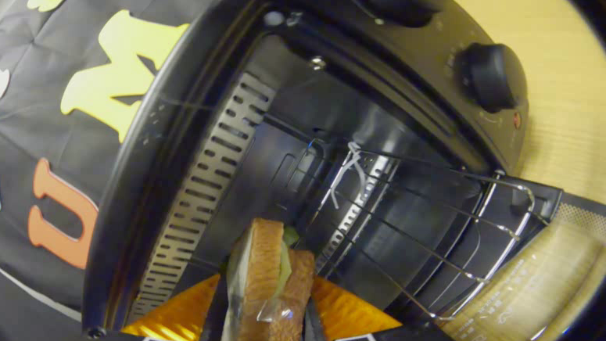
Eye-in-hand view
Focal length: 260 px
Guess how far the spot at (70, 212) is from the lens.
18 inches

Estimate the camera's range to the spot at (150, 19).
18 inches

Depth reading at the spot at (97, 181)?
18 inches

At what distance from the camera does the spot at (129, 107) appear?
18 inches

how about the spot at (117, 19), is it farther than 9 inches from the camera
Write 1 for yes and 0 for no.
1

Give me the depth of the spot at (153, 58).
18 inches

